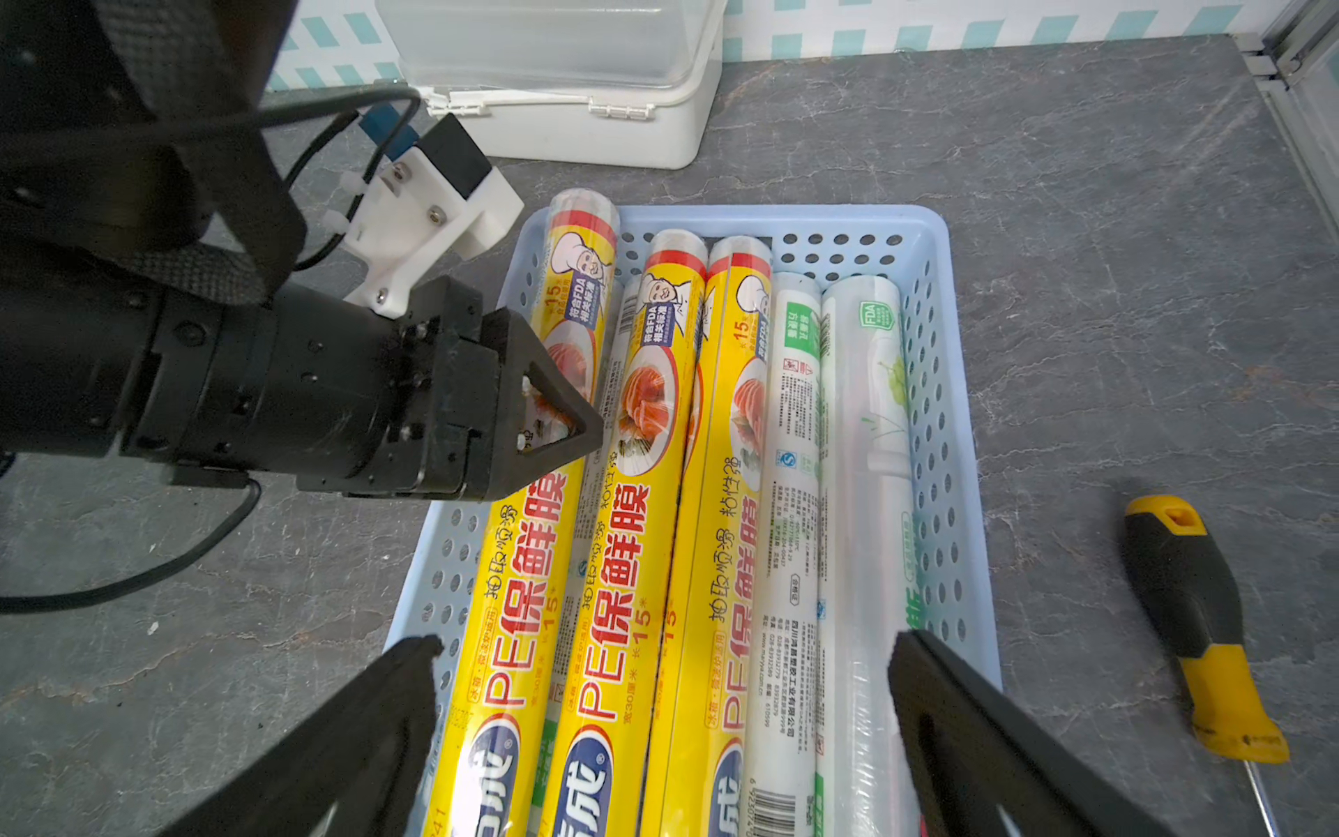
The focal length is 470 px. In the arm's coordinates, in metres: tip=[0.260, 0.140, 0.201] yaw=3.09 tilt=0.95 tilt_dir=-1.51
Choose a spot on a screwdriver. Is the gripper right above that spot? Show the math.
Screwdriver: pixel (1178, 570)
Where the gripper would land: (704, 673)
Error right in the picture ≈ 0.228 m
Error up in the picture ≈ 0.044 m
Picture right, in the arm's axes = (cos(yaw), sin(yaw)) = (cos(3.09), sin(3.09)) = (-0.999, 0.052)
Picture up, in the arm's axes = (-sin(yaw), cos(yaw)) = (-0.052, -0.999)
Move = error right × picture right + error up × picture up = 0.228 × (-0.999, 0.052) + 0.044 × (-0.052, -0.999) = (-0.230, -0.032) m
New position = tip + move = (0.260, 0.140) + (-0.230, -0.032) = (0.030, 0.108) m
Length of the move = √((-0.230)² + (-0.032)²) = 0.232 m
Lined up (within 0.02 m)? 0.232 ≥ 0.02, so no
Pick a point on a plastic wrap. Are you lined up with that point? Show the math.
Plastic wrap: pixel (872, 605)
Where the gripper would land: (704, 673)
Error right in the picture ≈ 0.080 m
Error up in the picture ≈ 0.028 m
Picture right, in the arm's axes = (cos(yaw), sin(yaw)) = (cos(3.09), sin(3.09)) = (-0.999, 0.052)
Picture up, in the arm's axes = (-sin(yaw), cos(yaw)) = (-0.052, -0.999)
Move = error right × picture right + error up × picture up = 0.080 × (-0.999, 0.052) + 0.028 × (-0.052, -0.999) = (-0.081, -0.024) m
New position = tip + move = (0.260, 0.140) + (-0.081, -0.024) = (0.179, 0.116) m
Length of the move = √((-0.081)² + (-0.024)²) = 0.084 m
Lined up (within 0.02 m)? 0.084 ≥ 0.02, so no
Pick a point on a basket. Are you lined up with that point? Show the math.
Basket: pixel (830, 242)
Where the gripper would land: (704, 673)
Error right in the picture ≈ 0.086 m
Error up in the picture ≈ 0.223 m
Picture right, in the arm's axes = (cos(yaw), sin(yaw)) = (cos(3.09), sin(3.09)) = (-0.999, 0.052)
Picture up, in the arm's axes = (-sin(yaw), cos(yaw)) = (-0.052, -0.999)
Move = error right × picture right + error up × picture up = 0.086 × (-0.999, 0.052) + 0.223 × (-0.052, -0.999) = (-0.098, -0.218) m
New position = tip + move = (0.260, 0.140) + (-0.098, -0.218) = (0.162, -0.078) m
Length of the move = √((-0.098)² + (-0.218)²) = 0.239 m
Lined up (within 0.02 m)? 0.239 ≥ 0.02, so no
